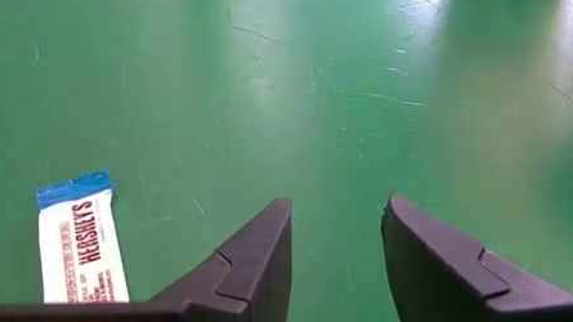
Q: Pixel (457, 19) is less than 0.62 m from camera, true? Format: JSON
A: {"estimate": true}
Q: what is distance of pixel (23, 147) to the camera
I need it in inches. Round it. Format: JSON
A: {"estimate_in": 9}
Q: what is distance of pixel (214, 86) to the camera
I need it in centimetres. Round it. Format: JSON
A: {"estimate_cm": 26}
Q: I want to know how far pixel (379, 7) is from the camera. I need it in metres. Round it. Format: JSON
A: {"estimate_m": 0.32}
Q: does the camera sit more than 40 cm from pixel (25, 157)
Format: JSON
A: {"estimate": false}
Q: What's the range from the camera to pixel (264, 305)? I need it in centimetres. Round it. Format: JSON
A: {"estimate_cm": 7}
